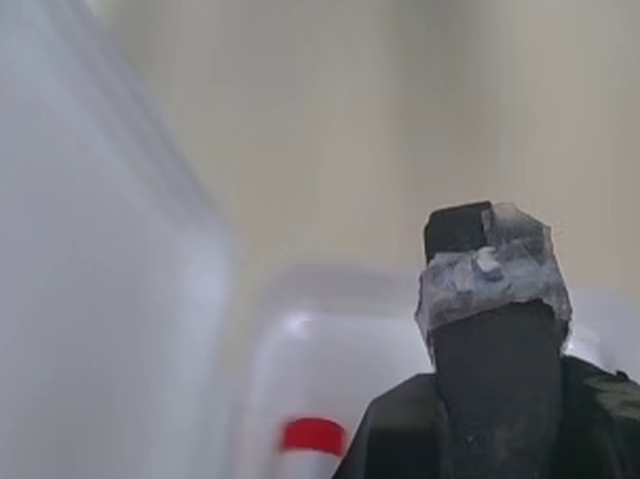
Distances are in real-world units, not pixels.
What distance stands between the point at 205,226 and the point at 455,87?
0.080 m

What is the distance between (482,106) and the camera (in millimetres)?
227

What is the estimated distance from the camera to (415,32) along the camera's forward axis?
0.244 metres

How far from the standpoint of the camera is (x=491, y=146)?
0.218 metres

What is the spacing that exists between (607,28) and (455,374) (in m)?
0.190

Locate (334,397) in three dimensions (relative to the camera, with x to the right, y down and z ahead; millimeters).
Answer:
(3, 33, 173)

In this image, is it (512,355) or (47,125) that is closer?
(512,355)

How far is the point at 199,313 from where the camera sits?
18.6cm

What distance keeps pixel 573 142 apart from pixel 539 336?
148 millimetres

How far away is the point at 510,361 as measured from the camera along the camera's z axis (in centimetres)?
8.3

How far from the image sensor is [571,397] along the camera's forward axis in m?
0.083

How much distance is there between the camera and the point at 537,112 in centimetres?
22.5

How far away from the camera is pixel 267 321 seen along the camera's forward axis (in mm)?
184

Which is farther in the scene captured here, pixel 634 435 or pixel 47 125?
pixel 47 125

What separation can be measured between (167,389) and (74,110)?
0.206 feet

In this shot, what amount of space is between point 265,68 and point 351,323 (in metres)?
0.085

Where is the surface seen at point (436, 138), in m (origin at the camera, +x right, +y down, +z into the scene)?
(0.031, -0.026, 0.221)

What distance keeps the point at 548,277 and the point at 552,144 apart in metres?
0.144

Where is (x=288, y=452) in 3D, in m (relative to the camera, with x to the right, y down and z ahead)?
(-0.006, 0.042, 0.166)

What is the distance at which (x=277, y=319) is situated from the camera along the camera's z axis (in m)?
0.185
